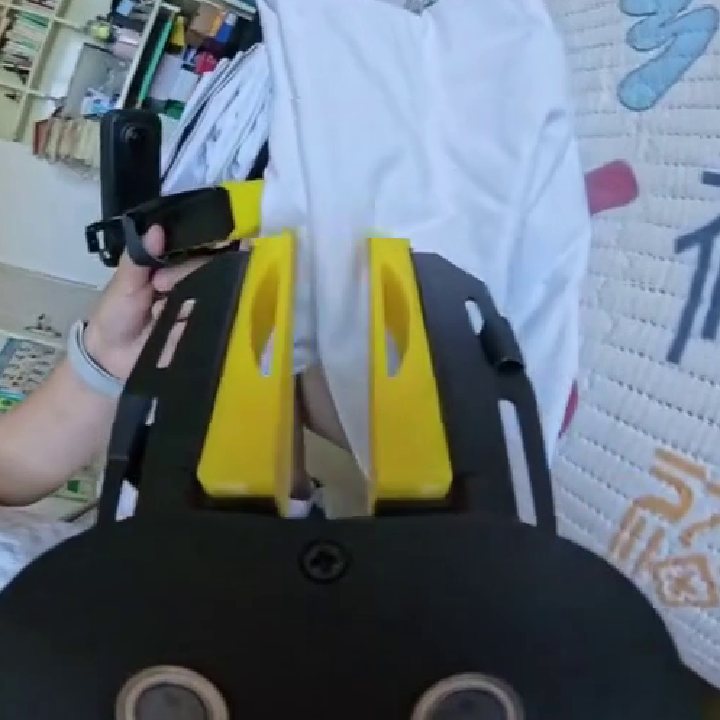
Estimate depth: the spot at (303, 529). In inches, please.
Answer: 2.2 in
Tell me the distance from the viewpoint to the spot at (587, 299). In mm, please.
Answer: 156 mm
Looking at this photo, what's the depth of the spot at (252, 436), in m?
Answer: 0.070 m
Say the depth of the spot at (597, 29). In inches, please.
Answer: 5.3 in
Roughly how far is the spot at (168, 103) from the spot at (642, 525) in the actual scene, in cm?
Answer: 249.6 cm
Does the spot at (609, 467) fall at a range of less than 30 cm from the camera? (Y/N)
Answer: Y
